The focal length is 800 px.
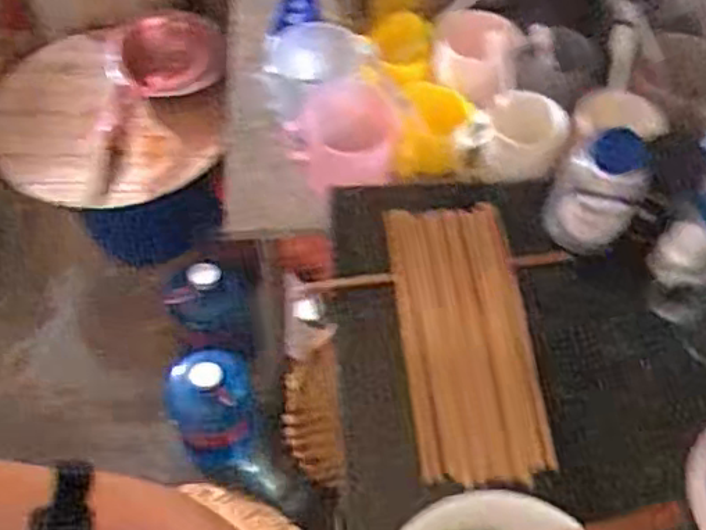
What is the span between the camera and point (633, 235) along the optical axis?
28.90 inches

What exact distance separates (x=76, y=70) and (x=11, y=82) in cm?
12.3

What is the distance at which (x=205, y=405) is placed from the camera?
1.313 meters

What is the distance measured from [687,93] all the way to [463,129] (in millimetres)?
261

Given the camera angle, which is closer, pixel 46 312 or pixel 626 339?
pixel 626 339

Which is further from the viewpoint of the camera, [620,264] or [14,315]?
[14,315]

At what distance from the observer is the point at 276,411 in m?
1.285

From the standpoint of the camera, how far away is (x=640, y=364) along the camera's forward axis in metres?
0.741

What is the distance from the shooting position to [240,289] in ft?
4.417

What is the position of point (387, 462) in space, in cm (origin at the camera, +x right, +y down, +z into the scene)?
(5.6, 32.0, 131.7)

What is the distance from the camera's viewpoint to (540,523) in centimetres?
57.0

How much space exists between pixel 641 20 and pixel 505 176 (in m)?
0.245

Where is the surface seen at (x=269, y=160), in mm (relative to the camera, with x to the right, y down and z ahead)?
(-92, -116, 881)

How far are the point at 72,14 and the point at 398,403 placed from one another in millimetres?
984

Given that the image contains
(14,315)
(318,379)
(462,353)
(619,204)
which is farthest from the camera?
(14,315)

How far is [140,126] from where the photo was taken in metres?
1.331

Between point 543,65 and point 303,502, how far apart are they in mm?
849

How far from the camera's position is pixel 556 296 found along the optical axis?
75.8cm

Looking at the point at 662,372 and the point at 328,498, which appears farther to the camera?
the point at 328,498

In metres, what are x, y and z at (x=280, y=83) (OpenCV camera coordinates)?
(-0.080, -0.200, 0.879)

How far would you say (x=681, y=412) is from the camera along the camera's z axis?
737mm

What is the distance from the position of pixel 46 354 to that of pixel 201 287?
0.529 meters

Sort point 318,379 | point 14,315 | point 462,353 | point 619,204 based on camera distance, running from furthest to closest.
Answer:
point 14,315
point 318,379
point 462,353
point 619,204
